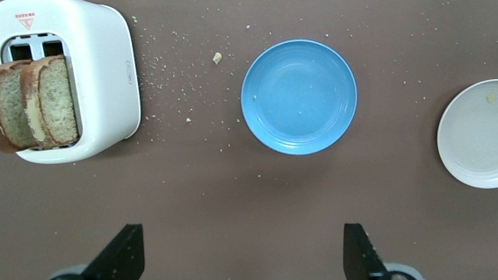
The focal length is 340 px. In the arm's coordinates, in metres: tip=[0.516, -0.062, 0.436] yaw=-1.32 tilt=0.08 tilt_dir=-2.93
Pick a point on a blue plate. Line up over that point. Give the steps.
Blue plate: pixel (299, 89)
Where the gripper would land: (261, 96)
Error right in the picture: about 0.068 m
Error up in the picture: about 0.011 m
Picture right, in the arm's axes = (cos(yaw), sin(yaw)) = (cos(-1.32), sin(-1.32)) = (0.248, -0.969)
Picture up, in the arm's axes = (-sin(yaw), cos(yaw)) = (0.969, 0.248)
Move = error right * picture right + error up * picture up = 0.068 * (0.248, -0.969) + 0.011 * (0.969, 0.248) = (0.028, -0.063) m
New position = tip + move = (0.516, -0.062) + (0.028, -0.063) = (0.544, -0.125) m
Length of the move = sqrt(0.028^2 + (-0.063)^2) = 0.069 m
Already lined up (within 0.02 m)? 0.069 >= 0.02, so no
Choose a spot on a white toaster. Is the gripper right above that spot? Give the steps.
White toaster: pixel (33, 26)
Where the gripper would land: (261, 96)
Error right in the picture: about -0.281 m
Error up in the picture: about 0.119 m
Picture right, in the arm's axes = (cos(yaw), sin(yaw)) = (cos(-1.32), sin(-1.32)) = (0.248, -0.969)
Picture up, in the arm's axes = (-sin(yaw), cos(yaw)) = (0.969, 0.248)
Move = error right * picture right + error up * picture up = -0.281 * (0.248, -0.969) + 0.119 * (0.969, 0.248) = (0.046, 0.302) m
New position = tip + move = (0.516, -0.062) + (0.046, 0.302) = (0.562, 0.240) m
Length of the move = sqrt(0.046^2 + 0.302^2) = 0.305 m
Lined up (within 0.02 m)? 0.305 >= 0.02, so no
